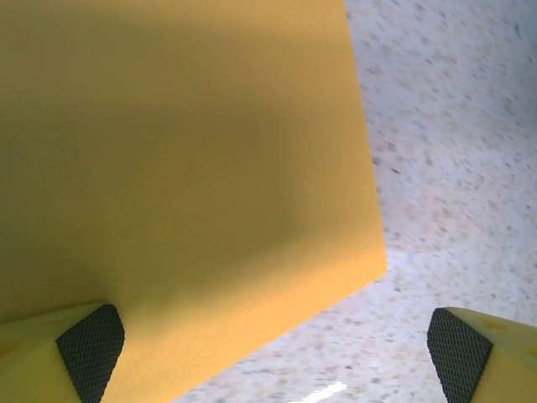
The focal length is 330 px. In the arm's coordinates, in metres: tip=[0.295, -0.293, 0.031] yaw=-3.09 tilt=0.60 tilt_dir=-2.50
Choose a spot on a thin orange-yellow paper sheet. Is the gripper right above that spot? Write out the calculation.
Thin orange-yellow paper sheet: at (187, 180)
Where the gripper would land: (242, 293)
Gap right in the image: about -0.017 m
Gap up in the image: about 0.039 m
Image right, in the arm's axes = (cos(yaw), sin(yaw)) = (cos(-3.09), sin(-3.09)) = (-0.999, -0.052)
Image up, in the arm's axes = (-sin(yaw), cos(yaw)) = (0.052, -0.999)
Move = gap right * image right + gap up * image up = -0.017 * (-0.999, -0.052) + 0.039 * (0.052, -0.999) = (0.019, -0.038) m
New position = tip + move = (0.295, -0.293) + (0.019, -0.038) = (0.314, -0.331) m
Distance to move = sqrt(0.019^2 + (-0.038)^2) = 0.042 m
Lined up (within 0.02 m)? 0.042 >= 0.02, so no
